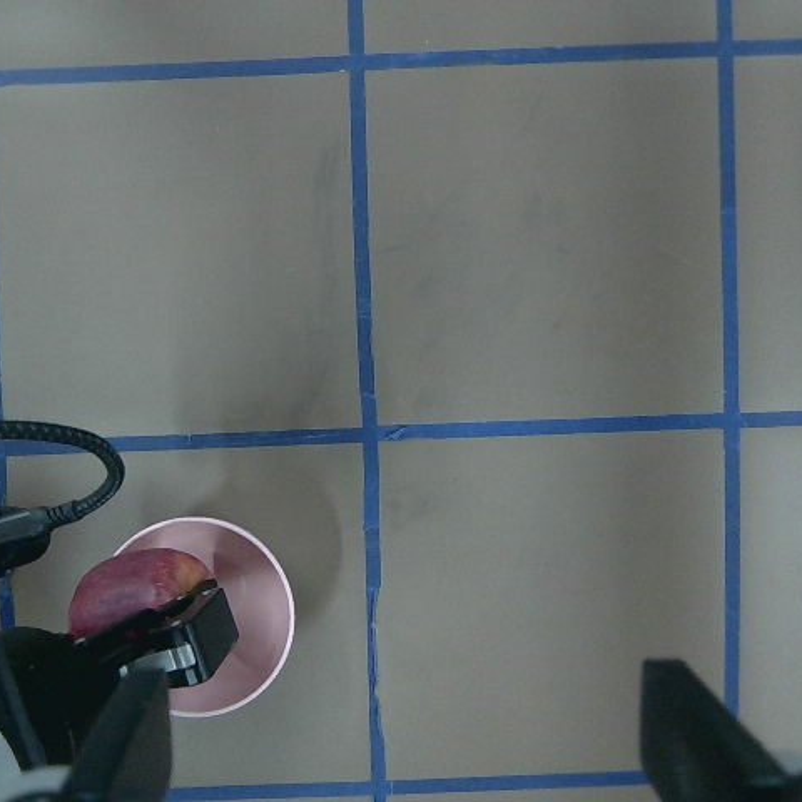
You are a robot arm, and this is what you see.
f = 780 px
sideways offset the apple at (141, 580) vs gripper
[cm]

Best guess: 11 centimeters to the left.

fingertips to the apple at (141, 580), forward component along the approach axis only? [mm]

The apple at (141, 580): 199 millimeters.

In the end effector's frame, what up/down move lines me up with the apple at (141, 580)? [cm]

It's 5 centimeters down.

